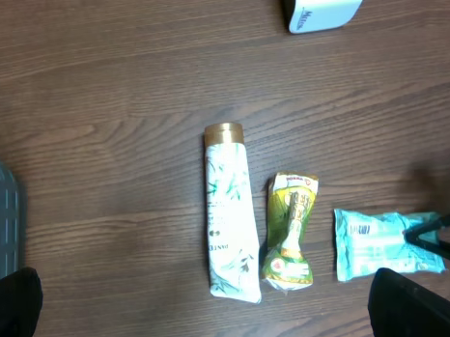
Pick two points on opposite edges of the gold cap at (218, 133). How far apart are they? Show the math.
Real size: about 4.6 cm
Edge pixels: (205, 135), (242, 132)
Apparent size = sqrt((242 - 205)^2 + (135 - 132)^2) = 37 px
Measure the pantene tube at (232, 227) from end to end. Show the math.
Real size: about 20.4 cm
Edge pixels: (228, 122), (235, 298)
Apparent size = sqrt((235 - 228)^2 + (298 - 122)^2) = 176 px
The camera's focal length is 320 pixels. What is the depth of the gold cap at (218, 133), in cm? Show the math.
Distance = focal length * real size / apparent size = 320 * 4.6 / 37 = 39.8 cm
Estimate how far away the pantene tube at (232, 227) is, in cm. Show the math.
Distance = focal length * real size / apparent size = 320 * 20.4 / 176 = 37.1 cm
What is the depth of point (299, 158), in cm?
41.8
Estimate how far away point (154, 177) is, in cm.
41.1
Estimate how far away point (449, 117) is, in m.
0.429
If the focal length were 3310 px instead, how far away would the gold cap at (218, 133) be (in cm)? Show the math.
Distance = focal length * real size / apparent size = 3310 * 4.6 / 37 = 411.5 cm
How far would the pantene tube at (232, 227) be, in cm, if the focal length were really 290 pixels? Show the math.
Distance = focal length * real size / apparent size = 290 * 20.4 / 176 = 33.6 cm
